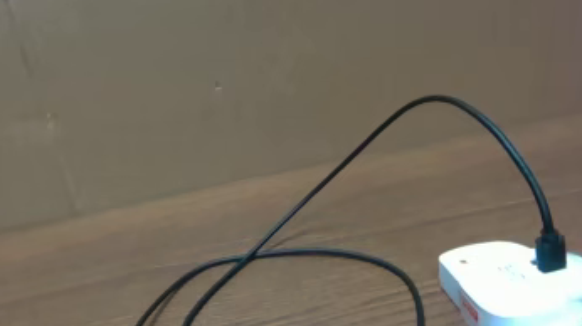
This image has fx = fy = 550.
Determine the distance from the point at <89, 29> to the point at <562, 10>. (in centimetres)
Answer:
50.8 cm
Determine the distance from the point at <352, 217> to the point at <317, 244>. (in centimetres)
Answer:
5.1 cm
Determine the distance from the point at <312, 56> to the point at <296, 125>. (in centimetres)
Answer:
7.9 cm
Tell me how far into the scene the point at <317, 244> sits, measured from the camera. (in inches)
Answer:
19.4 in
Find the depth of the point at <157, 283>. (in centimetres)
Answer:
47.0 cm
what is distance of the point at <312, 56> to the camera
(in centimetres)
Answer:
61.4 cm
